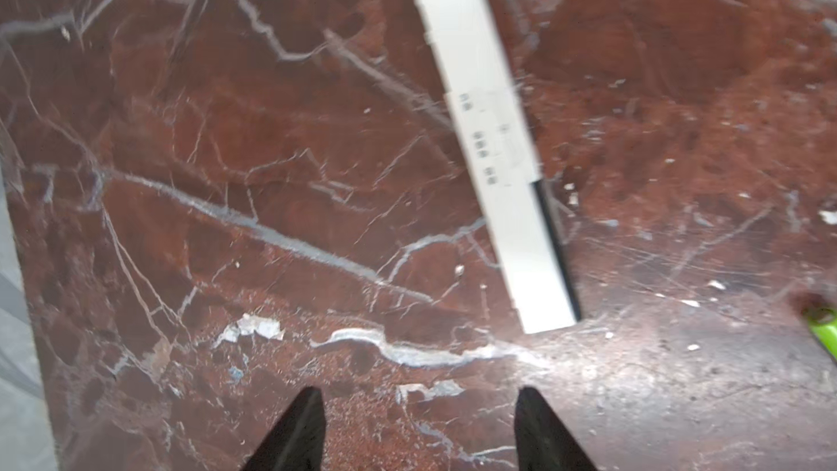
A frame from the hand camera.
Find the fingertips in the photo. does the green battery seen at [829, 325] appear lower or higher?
In the photo, the green battery seen at [829, 325] appears higher than the fingertips.
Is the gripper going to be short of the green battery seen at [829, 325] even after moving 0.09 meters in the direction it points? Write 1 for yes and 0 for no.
0
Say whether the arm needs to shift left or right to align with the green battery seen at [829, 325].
Right, as far as I can tell.
